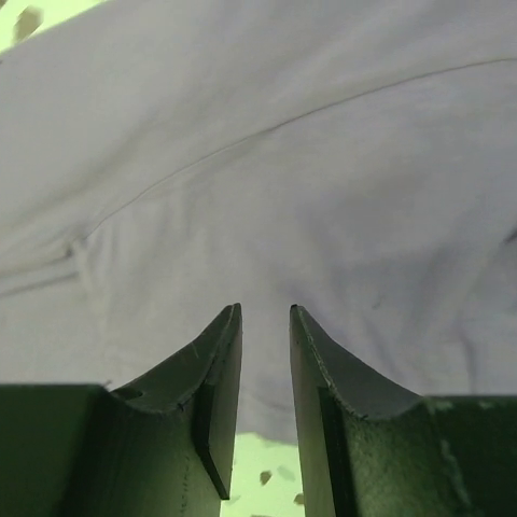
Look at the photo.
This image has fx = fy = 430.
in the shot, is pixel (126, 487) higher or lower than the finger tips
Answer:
Pixel (126, 487) is lower in the shot.
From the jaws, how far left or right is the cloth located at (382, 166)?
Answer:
I'd say 52 millimetres to the right.
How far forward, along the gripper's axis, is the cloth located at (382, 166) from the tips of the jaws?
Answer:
I'd say 71 millimetres.
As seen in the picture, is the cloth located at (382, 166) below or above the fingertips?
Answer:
The cloth located at (382, 166) appears above the fingertips in the picture.
